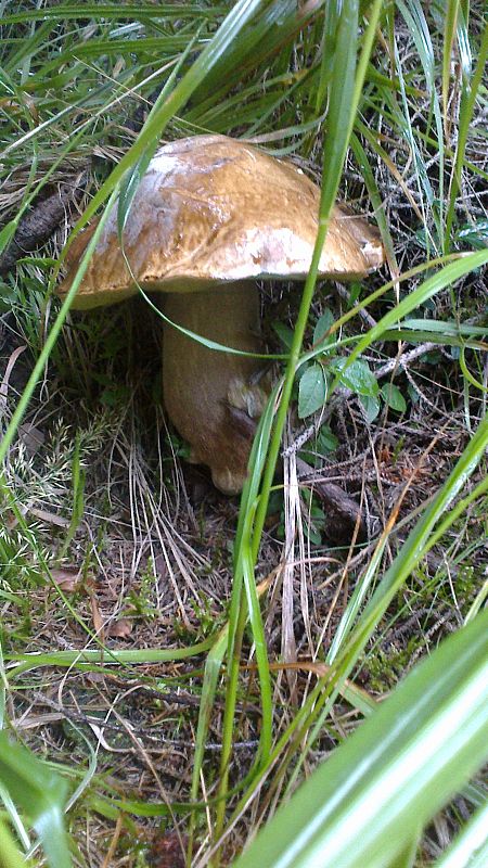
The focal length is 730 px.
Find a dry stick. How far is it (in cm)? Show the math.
Pixel: (348, 393)
Edge pixels: (282, 452), (431, 341)
Size in pixels = sqrt((431 - 282)^2 + (452 - 341)^2) = 186 px
True size: about 8.8 cm
Depth = focal length * true size / size in pixels = 730 * 8.8 / 186 = 34.5 cm
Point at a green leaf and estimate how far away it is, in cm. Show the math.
Pixel: (311, 391)
Edge pixels: (305, 418), (318, 364)
Size in pixels = sqrt((318 - 305)^2 + (418 - 364)^2) = 56 px
True size: about 2.4 cm
Depth = focal length * true size / size in pixels = 730 * 2.4 / 56 = 31.3 cm
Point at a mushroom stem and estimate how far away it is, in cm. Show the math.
Pixel: (215, 377)
Edge pixels: (210, 290), (223, 492)
Size in pixels = sqrt((223 - 210)^2 + (492 - 290)^2) = 202 px
True size: about 9.9 cm
Depth = focal length * true size / size in pixels = 730 * 9.9 / 202 = 35.8 cm
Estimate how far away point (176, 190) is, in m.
0.284
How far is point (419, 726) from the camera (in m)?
0.139
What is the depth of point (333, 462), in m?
0.353
